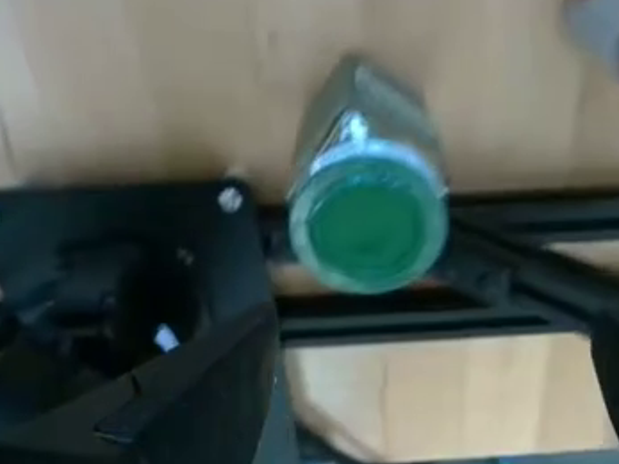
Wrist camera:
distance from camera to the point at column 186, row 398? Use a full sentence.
Measured from the camera, the point at column 186, row 398 is 7.2 centimetres away.
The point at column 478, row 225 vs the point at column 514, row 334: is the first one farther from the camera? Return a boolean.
false
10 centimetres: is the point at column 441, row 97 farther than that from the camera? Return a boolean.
true
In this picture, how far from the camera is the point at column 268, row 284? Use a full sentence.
The estimated depth of the point at column 268, row 284 from the camera is 27.4 centimetres.
